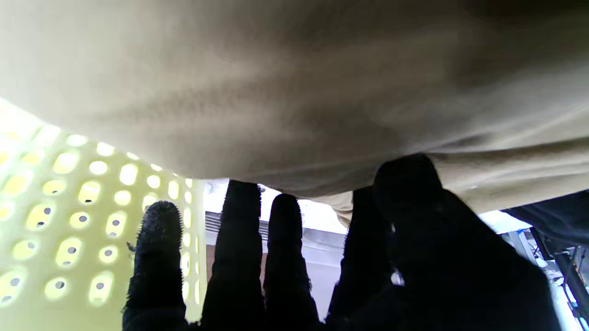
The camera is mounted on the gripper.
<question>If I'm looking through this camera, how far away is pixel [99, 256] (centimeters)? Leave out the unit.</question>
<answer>13.6</answer>
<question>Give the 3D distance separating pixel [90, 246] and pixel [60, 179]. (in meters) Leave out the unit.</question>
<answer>0.045</answer>
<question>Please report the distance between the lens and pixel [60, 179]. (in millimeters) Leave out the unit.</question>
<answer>145</answer>
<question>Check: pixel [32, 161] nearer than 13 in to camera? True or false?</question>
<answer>True.</answer>
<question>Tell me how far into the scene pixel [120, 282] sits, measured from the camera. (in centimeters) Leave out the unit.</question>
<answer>13.6</answer>
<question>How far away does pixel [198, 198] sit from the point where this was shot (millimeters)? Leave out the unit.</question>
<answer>221</answer>
